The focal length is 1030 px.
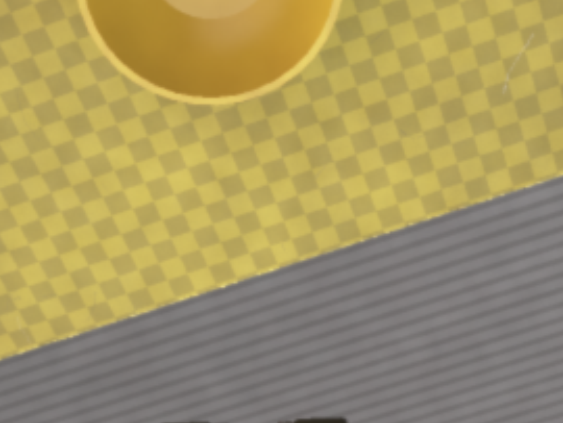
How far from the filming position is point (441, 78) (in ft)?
1.484

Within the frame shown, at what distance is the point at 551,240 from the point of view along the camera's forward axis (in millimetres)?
1587

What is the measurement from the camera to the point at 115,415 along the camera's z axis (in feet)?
5.603

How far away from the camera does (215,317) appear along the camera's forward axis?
1624 millimetres

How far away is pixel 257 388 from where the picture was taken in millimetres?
1696
